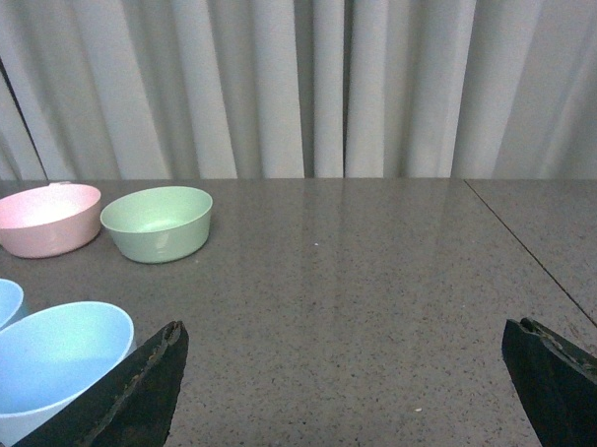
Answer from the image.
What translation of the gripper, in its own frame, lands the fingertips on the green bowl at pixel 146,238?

16.2 cm left, 11.9 cm down and 25.5 cm forward

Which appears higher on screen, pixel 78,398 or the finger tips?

the finger tips

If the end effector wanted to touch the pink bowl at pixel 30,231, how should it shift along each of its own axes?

28.6 cm left, 12.0 cm down and 26.9 cm forward

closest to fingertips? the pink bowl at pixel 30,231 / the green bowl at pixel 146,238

green bowl

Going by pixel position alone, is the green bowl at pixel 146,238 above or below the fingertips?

above

